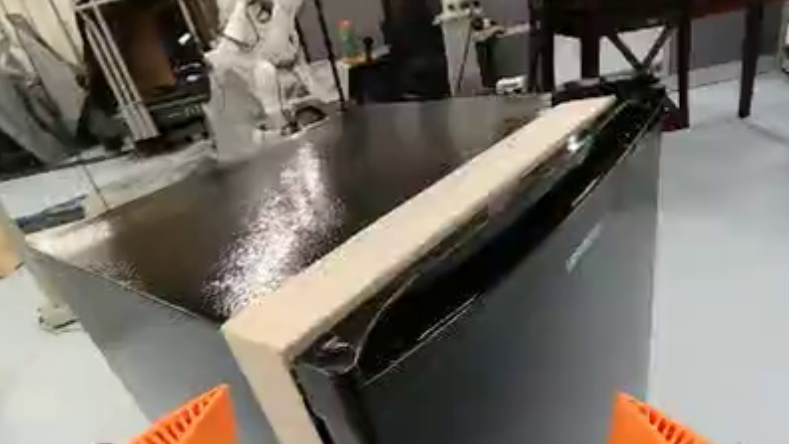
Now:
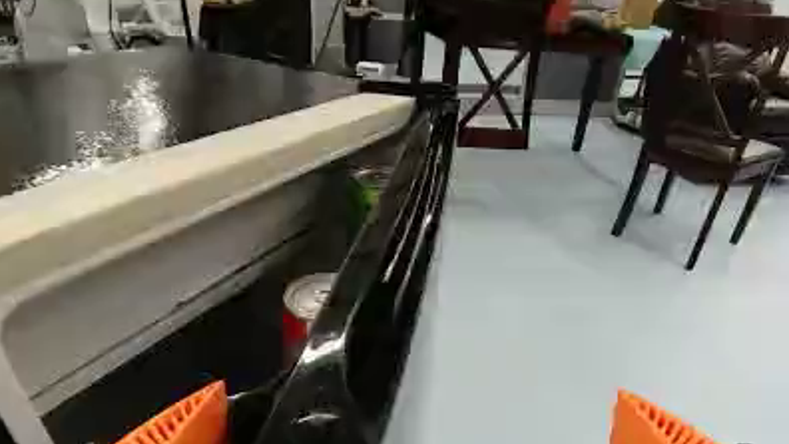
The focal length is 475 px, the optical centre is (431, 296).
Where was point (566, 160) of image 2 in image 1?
[734, 129]
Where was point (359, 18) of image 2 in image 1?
[484, 41]
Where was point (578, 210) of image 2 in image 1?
[762, 181]
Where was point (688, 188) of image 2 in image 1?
out of view
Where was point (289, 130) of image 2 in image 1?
[520, 153]
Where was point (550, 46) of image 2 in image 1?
[701, 11]
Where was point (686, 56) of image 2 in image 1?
out of view
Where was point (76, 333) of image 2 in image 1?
hidden
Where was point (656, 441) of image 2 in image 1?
on the gripper
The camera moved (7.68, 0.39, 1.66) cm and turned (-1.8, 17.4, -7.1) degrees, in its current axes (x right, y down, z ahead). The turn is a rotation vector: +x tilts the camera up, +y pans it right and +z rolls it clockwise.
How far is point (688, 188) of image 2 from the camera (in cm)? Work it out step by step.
Match in image 1: out of view, so can't triangulate
Depth ≈ 270.7 cm
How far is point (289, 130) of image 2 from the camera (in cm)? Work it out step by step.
Match in image 1: (520, 153)
Lens distortion: small
Corrected for the turn = (520, 153) rotated by (1.8, -17.4, 7.1) degrees = (393, 142)
Parallax in x = 393 - 289 = 104 px
Pixels from centre = 393 - 431 = -38 px
Depth = (focal length · move right - pixels from centre · move ahead) / parallax = (475 · 7.68 - (-38) · 1.66) / 104 = (3648 - (-63.08)) / 104 = 3711.08 / 104 = 35.7 cm
